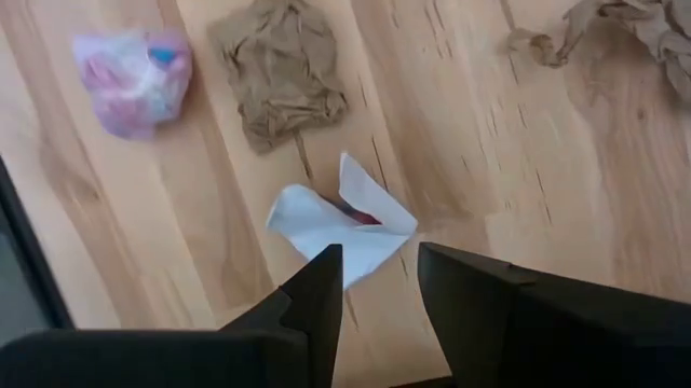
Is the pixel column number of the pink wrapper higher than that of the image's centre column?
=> No
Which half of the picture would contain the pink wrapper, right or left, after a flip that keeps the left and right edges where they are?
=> Left
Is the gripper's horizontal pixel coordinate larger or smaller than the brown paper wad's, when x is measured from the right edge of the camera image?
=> Smaller
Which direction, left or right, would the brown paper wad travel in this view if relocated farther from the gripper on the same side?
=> Left
